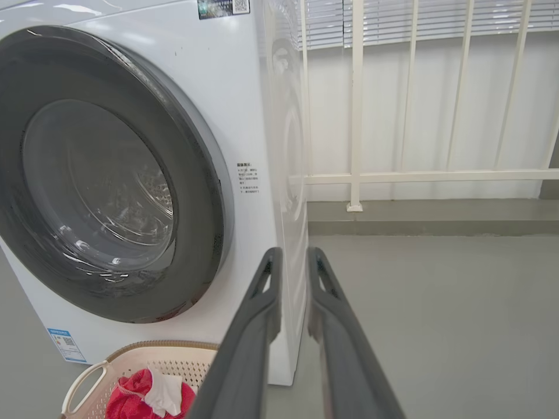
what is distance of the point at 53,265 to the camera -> 20.7in, roughly.
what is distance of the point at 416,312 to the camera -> 30.3in, roughly.
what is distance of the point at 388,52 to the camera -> 44.3in, roughly.
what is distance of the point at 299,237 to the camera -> 25.5in, roughly.
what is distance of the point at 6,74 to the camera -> 15.4in, roughly.
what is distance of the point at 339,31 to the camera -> 43.6in, roughly.
